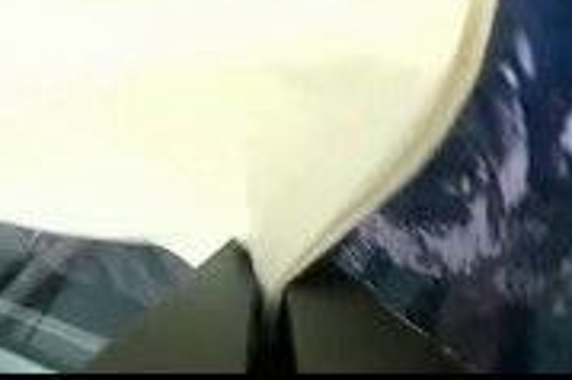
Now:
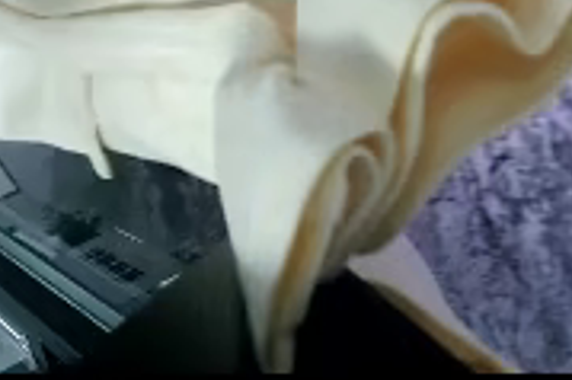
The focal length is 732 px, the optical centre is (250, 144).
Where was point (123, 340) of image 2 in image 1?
on the gripper
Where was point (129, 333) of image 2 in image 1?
on the gripper
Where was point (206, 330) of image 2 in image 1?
on the gripper
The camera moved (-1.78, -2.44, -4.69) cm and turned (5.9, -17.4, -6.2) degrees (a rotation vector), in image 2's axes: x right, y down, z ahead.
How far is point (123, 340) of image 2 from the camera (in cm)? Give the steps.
Same point in image 1: it moves with the camera, so can't triangulate
Depth ≈ 10.5 cm
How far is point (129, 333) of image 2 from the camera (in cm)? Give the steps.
Same point in image 1: it moves with the camera, so can't triangulate
Depth ≈ 10.7 cm
